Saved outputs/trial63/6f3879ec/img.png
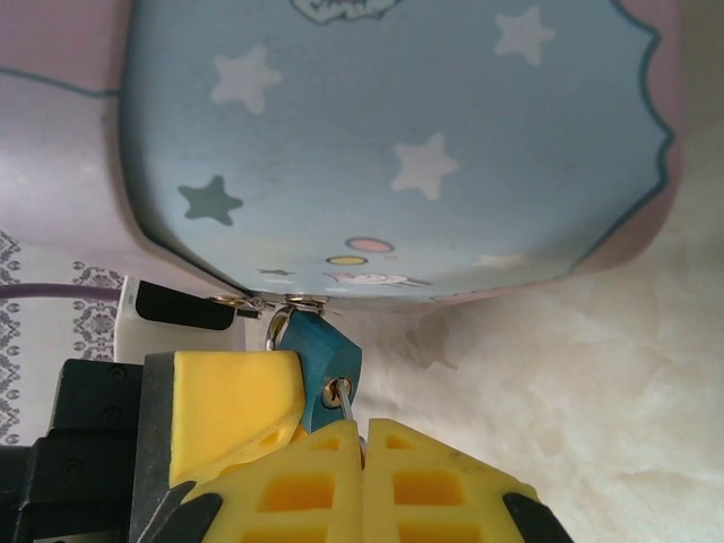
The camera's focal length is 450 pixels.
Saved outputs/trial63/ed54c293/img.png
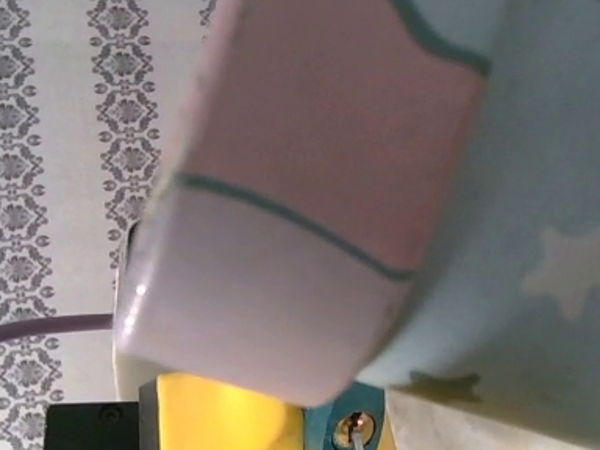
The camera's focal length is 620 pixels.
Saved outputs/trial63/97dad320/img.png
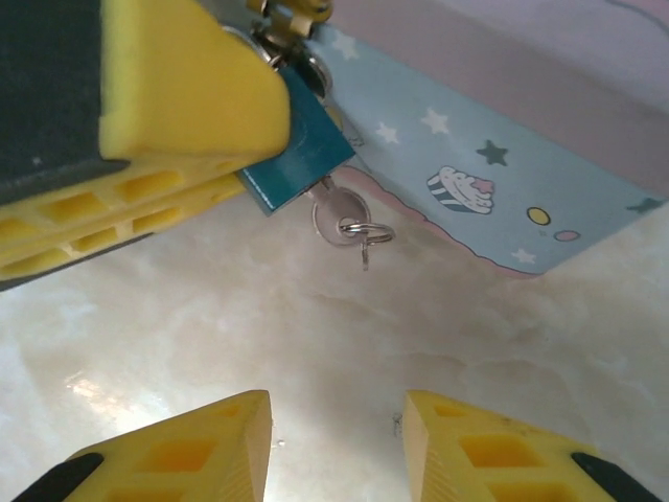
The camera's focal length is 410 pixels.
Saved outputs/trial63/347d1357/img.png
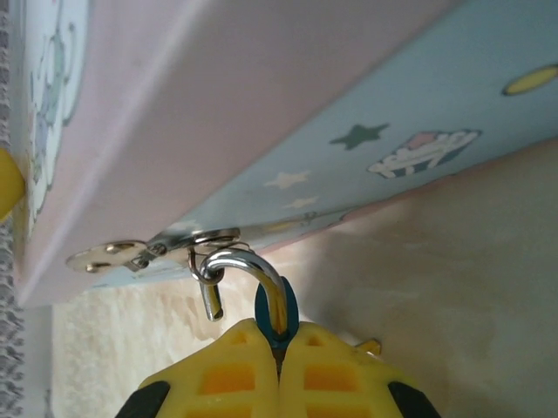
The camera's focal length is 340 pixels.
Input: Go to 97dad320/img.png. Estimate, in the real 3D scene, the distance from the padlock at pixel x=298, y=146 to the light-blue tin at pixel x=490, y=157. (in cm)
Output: 4.0 cm
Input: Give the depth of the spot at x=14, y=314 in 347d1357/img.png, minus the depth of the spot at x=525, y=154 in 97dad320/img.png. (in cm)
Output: 48.9 cm
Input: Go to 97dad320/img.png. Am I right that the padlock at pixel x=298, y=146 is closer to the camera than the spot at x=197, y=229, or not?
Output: Yes
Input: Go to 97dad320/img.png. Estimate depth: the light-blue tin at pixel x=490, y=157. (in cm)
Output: 8.5 cm
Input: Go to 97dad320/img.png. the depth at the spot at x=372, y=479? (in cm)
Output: 14.0 cm
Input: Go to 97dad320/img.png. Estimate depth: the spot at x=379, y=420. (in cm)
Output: 14.3 cm
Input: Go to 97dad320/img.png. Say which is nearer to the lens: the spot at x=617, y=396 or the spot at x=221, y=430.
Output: The spot at x=221, y=430
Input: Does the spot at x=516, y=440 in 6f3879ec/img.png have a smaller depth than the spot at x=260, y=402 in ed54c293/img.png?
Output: No
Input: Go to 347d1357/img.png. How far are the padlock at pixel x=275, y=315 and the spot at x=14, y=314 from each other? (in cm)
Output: 67.4 cm
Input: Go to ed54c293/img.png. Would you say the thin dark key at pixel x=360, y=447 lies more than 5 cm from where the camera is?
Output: Yes
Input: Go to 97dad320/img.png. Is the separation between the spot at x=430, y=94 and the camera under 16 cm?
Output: Yes
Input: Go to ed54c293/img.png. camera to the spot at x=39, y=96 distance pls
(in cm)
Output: 78.1 cm
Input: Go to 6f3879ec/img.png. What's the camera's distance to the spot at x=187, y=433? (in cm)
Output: 10.7 cm
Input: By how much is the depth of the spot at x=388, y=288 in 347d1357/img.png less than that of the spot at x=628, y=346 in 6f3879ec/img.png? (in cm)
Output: 3.5 cm
